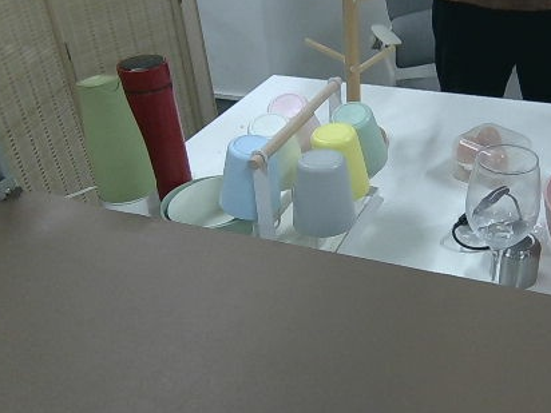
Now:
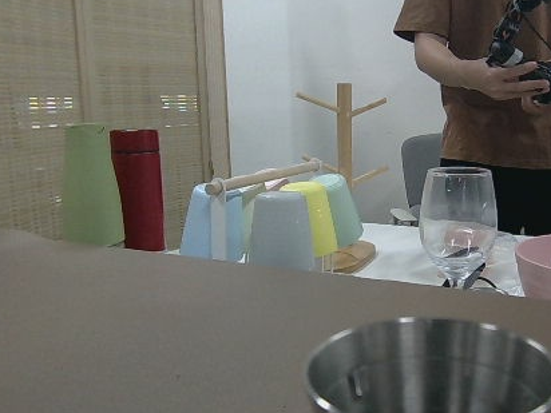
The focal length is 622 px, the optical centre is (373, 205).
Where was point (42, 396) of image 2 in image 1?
out of view
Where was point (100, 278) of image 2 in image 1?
[174, 283]
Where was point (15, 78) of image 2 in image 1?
out of view
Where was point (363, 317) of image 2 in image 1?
[438, 344]
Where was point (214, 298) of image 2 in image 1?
[295, 316]
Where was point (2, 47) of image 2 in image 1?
out of view
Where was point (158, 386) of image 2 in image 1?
out of view
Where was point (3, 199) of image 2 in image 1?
out of view
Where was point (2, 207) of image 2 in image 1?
out of view
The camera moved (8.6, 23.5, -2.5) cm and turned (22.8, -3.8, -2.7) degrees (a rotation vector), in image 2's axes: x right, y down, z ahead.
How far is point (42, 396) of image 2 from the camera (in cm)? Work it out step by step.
In image 1: out of view, so can't triangulate
Depth ~ 34.9 cm
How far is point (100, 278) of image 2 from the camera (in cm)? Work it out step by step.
In image 1: (174, 283)
Lens distortion: small
With the camera's turn undone = (174, 283) rotated by (-22.8, 3.8, 2.7) degrees = (185, 548)
Disparity in y = 548 - 278 = 270 px
Pixels from centre = 548 - 205 = 343 px
Depth = (focal length * move down - pixels from centre * move ahead) / disparity = (622 * 23.5 - 343 * (-2.5)) / 270 = (14617 - (-857.5)) / 270 = 15474.5 / 270 = 57.3 cm
